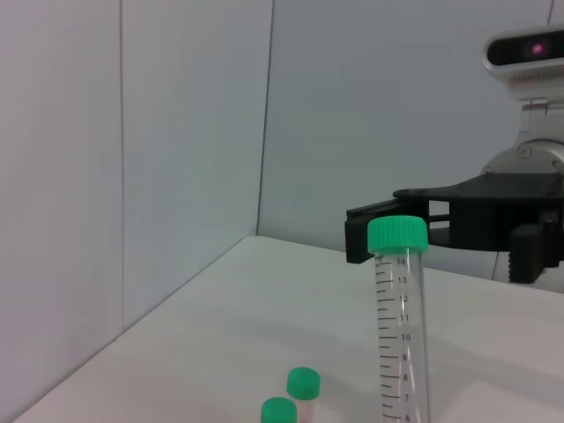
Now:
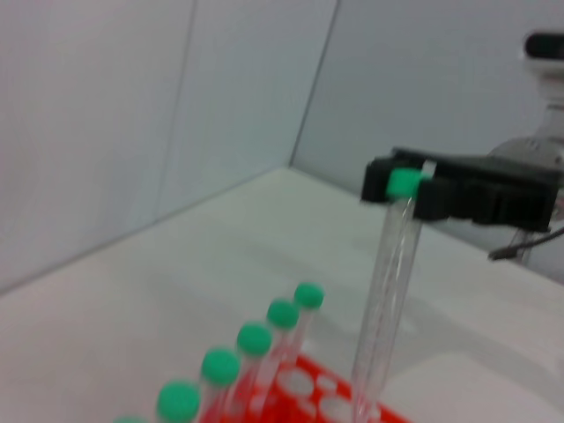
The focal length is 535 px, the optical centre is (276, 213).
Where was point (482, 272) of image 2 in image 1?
[478, 300]
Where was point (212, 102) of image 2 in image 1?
[159, 189]
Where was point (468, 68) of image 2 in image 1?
[409, 100]
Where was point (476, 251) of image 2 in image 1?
[465, 279]
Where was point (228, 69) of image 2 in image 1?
[169, 152]
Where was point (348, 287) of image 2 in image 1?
[345, 352]
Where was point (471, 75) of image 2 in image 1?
[414, 106]
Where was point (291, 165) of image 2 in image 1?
[257, 232]
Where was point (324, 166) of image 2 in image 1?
[292, 226]
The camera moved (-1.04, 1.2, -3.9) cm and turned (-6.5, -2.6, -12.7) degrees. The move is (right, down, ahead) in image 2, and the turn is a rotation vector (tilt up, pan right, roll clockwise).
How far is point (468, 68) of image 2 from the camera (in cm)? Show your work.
In image 1: (409, 100)
Lens distortion: small
With the camera's turn undone = (409, 100) rotated by (6.5, 2.6, 12.7) degrees = (469, 70)
Disparity in y = 70 - 68 = 2 px, too small to triangulate
Estimated depth ≈ 77.7 cm
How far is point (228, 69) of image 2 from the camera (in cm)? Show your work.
In image 1: (169, 152)
Lens distortion: small
With the camera's turn undone = (169, 152) rotated by (6.5, 2.6, 12.7) degrees = (215, 71)
Disparity in x = 215 - 228 = -13 px
Pixels from centre = 215 - 276 = -61 px
Depth = (focal length · move right - pixels from centre · move ahead) / disparity = (535 · (-1.04) - (-61) · (-3.9)) / (-13) = (-556.4 - 237.9) / (-13) = -794.3 / (-13) = 61.1 cm
